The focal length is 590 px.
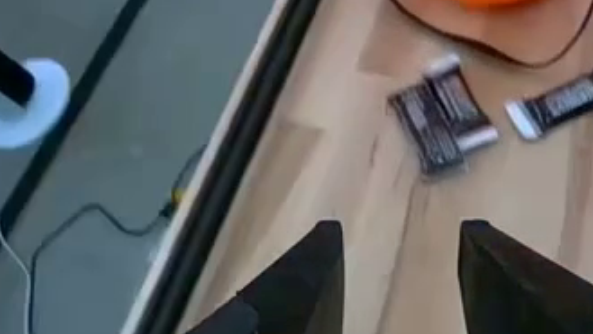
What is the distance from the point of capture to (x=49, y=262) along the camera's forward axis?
1572 millimetres

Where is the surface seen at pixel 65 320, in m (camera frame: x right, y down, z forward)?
(-0.555, 0.370, 1.484)

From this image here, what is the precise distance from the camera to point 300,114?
1.504 ft

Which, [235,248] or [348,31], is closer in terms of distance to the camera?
[235,248]

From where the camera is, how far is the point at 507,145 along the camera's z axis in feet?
1.29

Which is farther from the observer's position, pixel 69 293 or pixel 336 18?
pixel 69 293

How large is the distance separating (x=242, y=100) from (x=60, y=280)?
49.35 inches

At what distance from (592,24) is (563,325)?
0.41 meters

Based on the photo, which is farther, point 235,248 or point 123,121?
point 123,121

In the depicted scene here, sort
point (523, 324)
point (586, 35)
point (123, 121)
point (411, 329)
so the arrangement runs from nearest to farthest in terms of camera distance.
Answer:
point (523, 324), point (411, 329), point (586, 35), point (123, 121)

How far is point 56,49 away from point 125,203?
0.66m

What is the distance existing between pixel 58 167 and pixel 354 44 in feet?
4.67

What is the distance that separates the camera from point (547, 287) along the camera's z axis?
74 mm

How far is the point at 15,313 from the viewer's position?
1546 millimetres

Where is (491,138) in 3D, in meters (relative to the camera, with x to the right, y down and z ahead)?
(0.135, -0.020, 0.393)

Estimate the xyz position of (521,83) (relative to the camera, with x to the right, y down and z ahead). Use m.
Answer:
(0.163, -0.060, 0.407)

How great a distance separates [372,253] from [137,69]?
4.905ft

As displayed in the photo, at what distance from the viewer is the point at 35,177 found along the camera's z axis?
1.71 m

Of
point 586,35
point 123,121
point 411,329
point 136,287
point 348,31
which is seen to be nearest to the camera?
point 411,329

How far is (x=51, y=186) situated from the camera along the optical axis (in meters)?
1.68

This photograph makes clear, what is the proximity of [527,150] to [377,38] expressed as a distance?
0.15 meters

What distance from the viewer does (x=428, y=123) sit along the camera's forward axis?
0.41 metres

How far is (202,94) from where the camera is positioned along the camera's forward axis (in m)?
1.63
